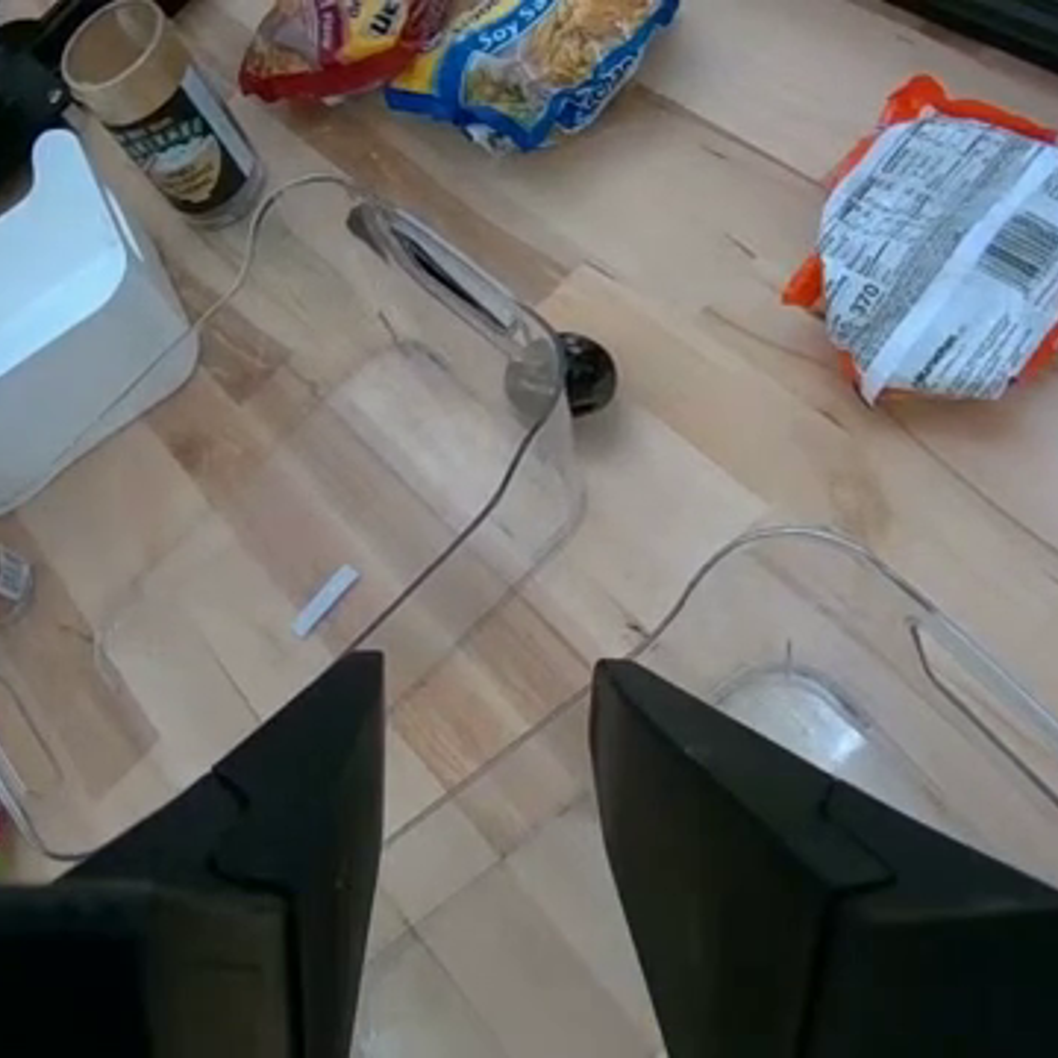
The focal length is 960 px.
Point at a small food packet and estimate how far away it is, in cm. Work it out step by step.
Location: (985, 221)
Opposite edges: (856, 380), (1050, 129)
Size in pixels = √((1050 - 856)² + (380 - 129)²) = 317 px
True size ≈ 12.8 cm
Distance = focal length × true size / size in pixels = 960 × 12.8 / 317 = 38.8 cm
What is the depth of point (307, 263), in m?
0.522
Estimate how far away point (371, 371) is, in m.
0.481
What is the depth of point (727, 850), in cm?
7.0
